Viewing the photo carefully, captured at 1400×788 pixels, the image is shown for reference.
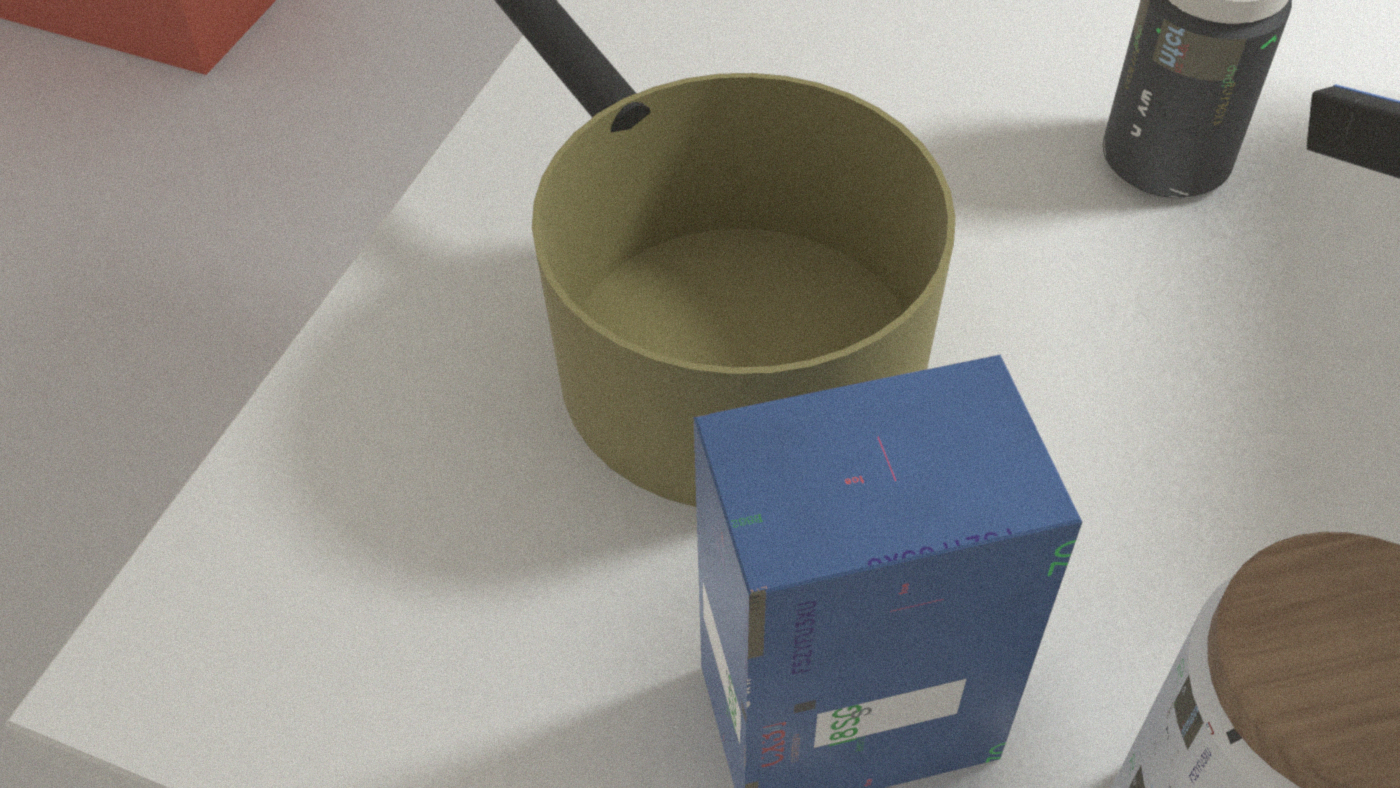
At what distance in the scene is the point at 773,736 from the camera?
1.562 ft

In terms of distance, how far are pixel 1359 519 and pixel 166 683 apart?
0.48m

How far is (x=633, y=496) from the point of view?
0.62 metres

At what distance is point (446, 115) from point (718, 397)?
148.1 centimetres

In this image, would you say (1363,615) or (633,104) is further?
(633,104)

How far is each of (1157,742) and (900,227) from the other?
27.4cm

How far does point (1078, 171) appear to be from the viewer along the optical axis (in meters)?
0.73

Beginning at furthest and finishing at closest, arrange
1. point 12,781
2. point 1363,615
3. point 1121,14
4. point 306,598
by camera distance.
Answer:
point 12,781
point 1121,14
point 306,598
point 1363,615

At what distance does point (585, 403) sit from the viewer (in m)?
0.60

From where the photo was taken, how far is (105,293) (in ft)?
5.74

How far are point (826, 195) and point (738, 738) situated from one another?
0.924 ft

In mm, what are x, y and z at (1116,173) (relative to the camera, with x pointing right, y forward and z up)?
(207, 725, 109)

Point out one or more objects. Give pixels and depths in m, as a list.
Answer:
- box (875, 575): 0.410 m

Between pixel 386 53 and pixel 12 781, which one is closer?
pixel 12 781

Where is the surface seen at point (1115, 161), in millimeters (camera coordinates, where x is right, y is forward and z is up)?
(205, 722, 115)

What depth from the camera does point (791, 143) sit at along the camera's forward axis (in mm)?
662

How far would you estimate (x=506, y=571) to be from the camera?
0.59m

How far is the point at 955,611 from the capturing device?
43.9cm
